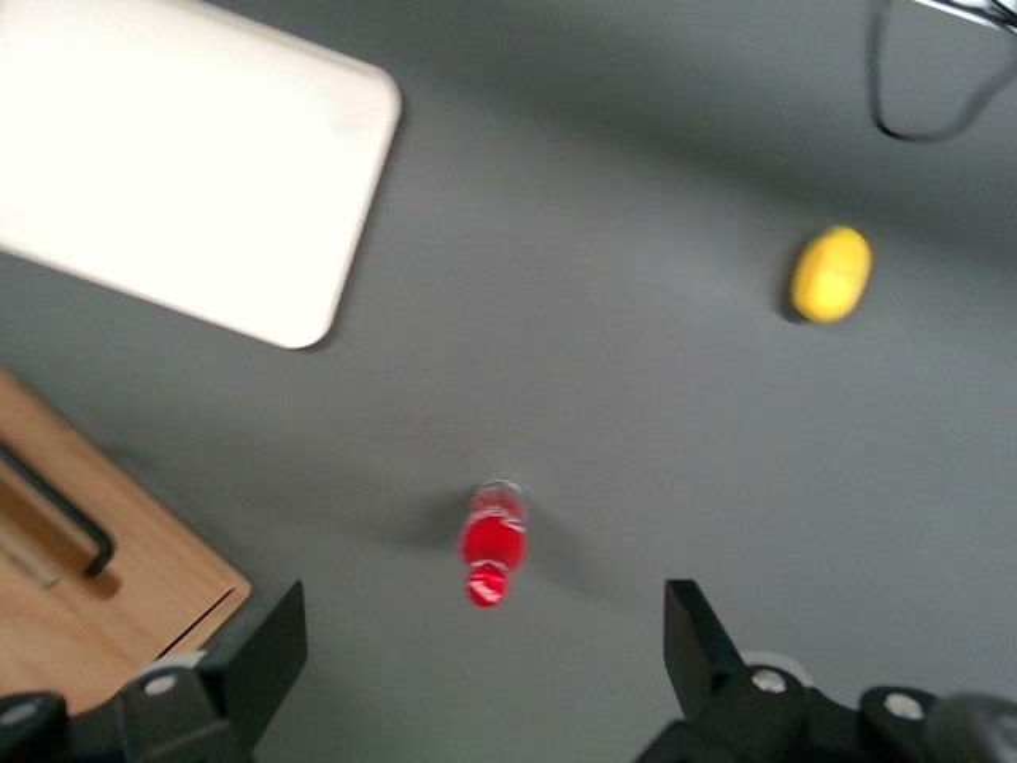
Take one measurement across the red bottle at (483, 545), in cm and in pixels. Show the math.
Real size ≈ 5.4 cm
Edges: (460, 545), (526, 545)
Apparent size = 526 − 460 = 66 px
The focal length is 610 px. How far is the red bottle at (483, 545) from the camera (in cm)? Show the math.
Depth = focal length × real size ÷ apparent size = 610 × 5.4 ÷ 66 = 49.9 cm
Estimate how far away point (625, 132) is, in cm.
56.7
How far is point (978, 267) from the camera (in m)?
0.586
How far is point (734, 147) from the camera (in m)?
0.569
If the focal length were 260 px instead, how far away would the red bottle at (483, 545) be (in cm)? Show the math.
Depth = focal length × real size ÷ apparent size = 260 × 5.4 ÷ 66 = 21.3 cm
